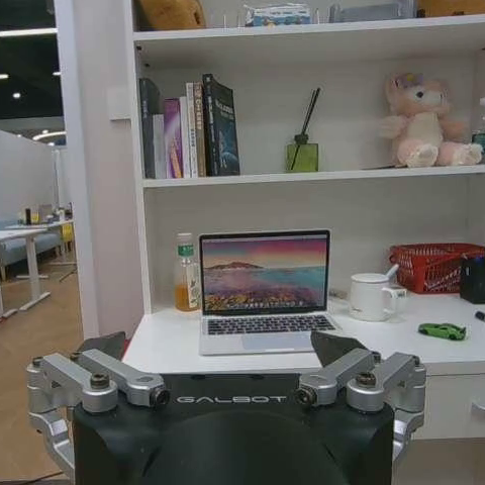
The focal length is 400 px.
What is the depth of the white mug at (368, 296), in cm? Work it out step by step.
Physical span ~ 10.5 cm
Edges: (350, 295), (399, 299)
Span in the image = sqrt((399 - 350)**2 + (299 - 295)**2) = 49 px
Depth = focal length * physical span / span in the image = 400 * 10.5 / 49 = 85.7 cm
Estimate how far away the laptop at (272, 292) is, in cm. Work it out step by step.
Physical span ~ 29.3 cm
Edges: (202, 295), (326, 290)
Span in the image = sqrt((326 - 202)**2 + (295 - 290)**2) = 124 px
Depth = focal length * physical span / span in the image = 400 * 29.3 / 124 = 94.5 cm
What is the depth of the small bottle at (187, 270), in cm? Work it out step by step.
Physical span ~ 20.2 cm
Edges: (187, 233), (187, 310)
Span in the image = 310 - 233 = 77 px
Depth = focal length * physical span / span in the image = 400 * 20.2 / 77 = 104.9 cm
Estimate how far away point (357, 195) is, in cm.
121.9
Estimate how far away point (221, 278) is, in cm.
93.8
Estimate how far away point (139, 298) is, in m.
1.289
